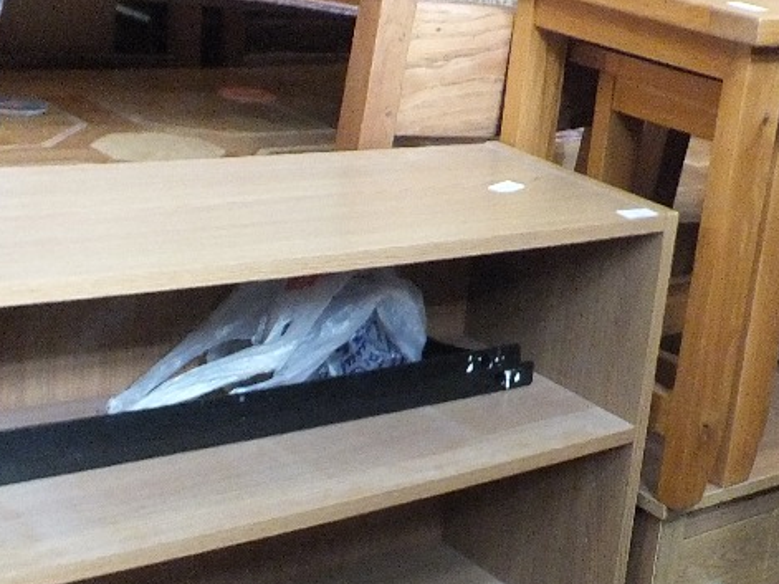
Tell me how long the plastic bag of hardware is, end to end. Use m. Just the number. 0.34
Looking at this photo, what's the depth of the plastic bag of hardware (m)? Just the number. 2.41
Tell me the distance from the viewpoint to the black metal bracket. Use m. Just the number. 2.24
